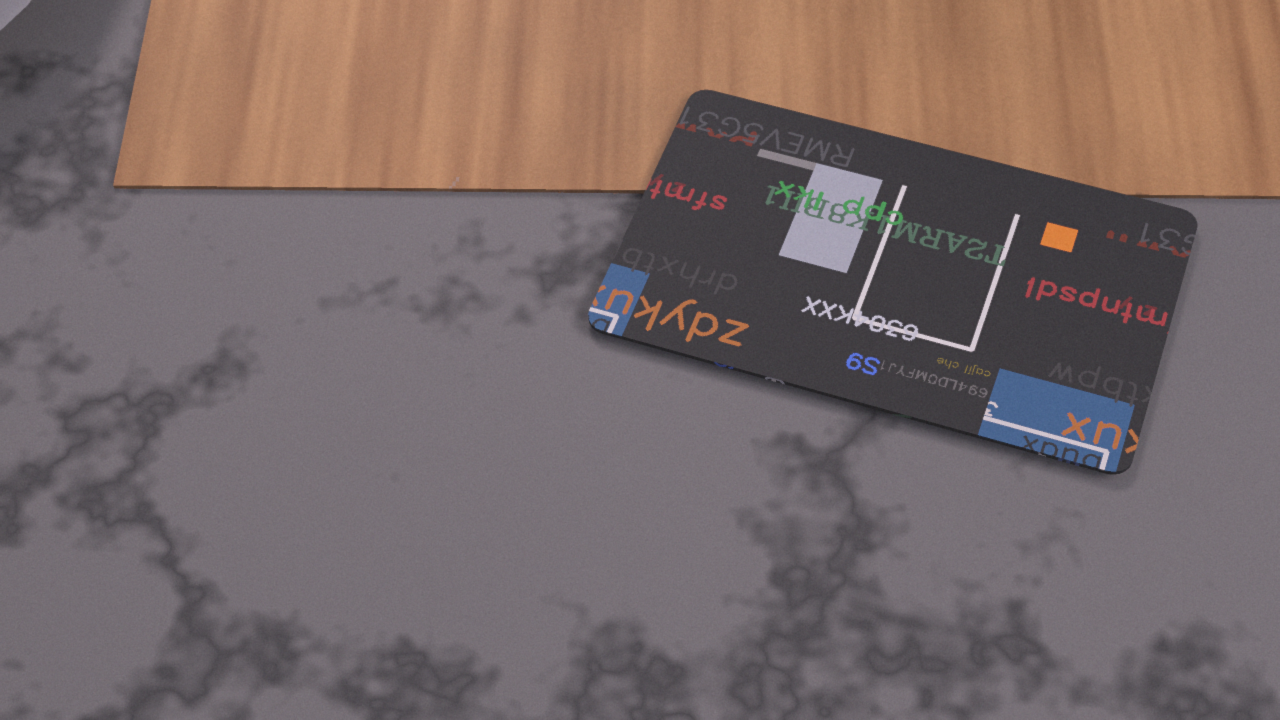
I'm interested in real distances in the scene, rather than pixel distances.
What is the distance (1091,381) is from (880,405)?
0.033m

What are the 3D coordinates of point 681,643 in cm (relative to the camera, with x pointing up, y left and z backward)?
(-4.0, -0.6, -32.9)

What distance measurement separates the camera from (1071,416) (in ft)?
1.148

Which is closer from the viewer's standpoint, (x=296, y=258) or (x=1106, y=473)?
(x=1106, y=473)

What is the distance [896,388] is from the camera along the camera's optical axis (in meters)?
0.353

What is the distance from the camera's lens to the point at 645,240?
0.371m

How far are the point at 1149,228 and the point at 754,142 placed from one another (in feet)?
0.214

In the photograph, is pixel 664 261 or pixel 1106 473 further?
pixel 664 261

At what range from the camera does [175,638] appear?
33.0 cm

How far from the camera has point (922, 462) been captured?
347 mm

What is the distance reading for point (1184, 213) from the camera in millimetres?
374

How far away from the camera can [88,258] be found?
372 mm

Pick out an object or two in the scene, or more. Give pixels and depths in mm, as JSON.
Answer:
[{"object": "card", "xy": [902, 278], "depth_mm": 366}]

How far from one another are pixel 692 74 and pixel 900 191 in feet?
0.141

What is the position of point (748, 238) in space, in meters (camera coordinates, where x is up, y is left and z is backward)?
(0.019, -0.017, -0.371)

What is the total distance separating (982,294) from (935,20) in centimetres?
6.1

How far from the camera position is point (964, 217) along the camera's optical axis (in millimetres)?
374
